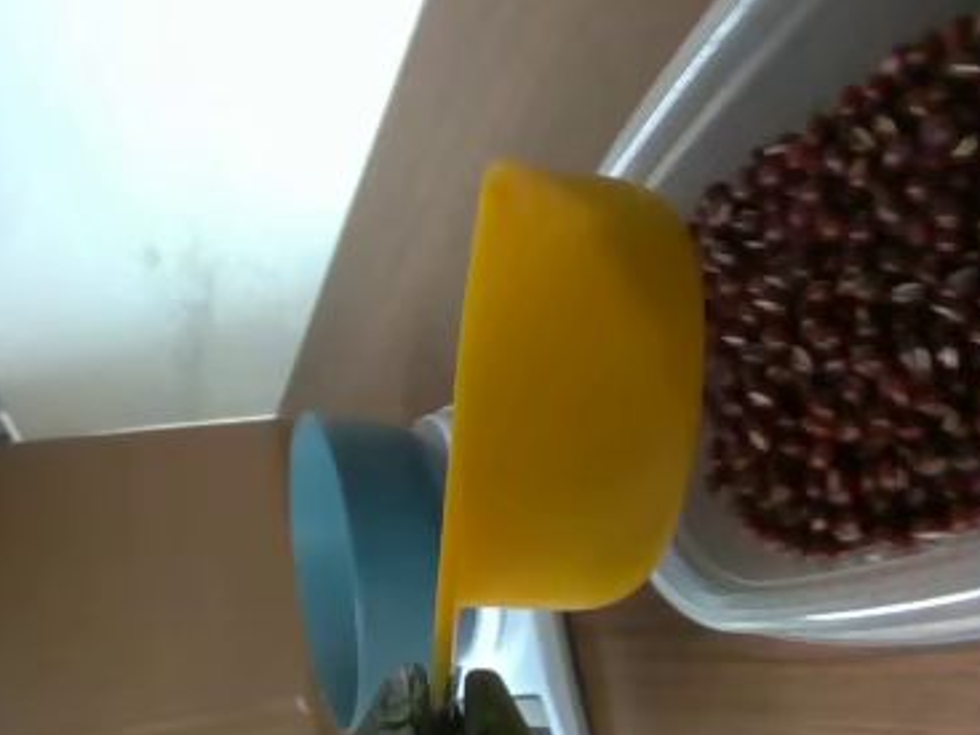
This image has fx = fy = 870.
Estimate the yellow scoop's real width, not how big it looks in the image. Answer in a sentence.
For the yellow scoop, the width is 2.8 centimetres.
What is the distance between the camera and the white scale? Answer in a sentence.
Looking through the camera, the white scale is about 42.8 centimetres away.
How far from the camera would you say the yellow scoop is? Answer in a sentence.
The distance between the lens and the yellow scoop is 9.9 centimetres.
